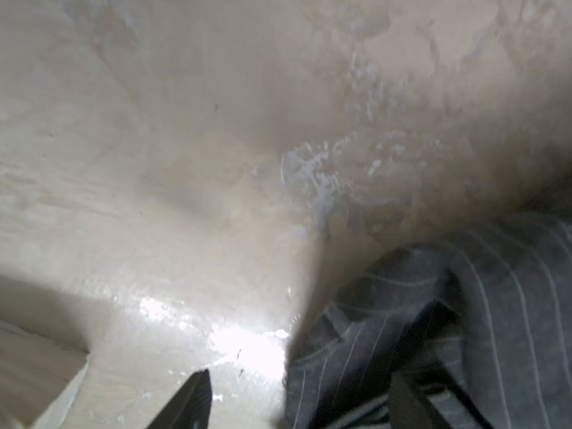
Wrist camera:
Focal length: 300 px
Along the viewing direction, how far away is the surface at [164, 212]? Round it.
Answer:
6 inches from the camera.
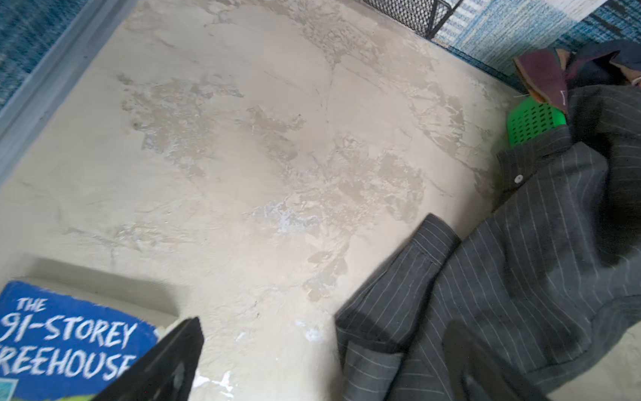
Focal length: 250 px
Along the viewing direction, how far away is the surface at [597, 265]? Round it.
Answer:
9 inches from the camera.
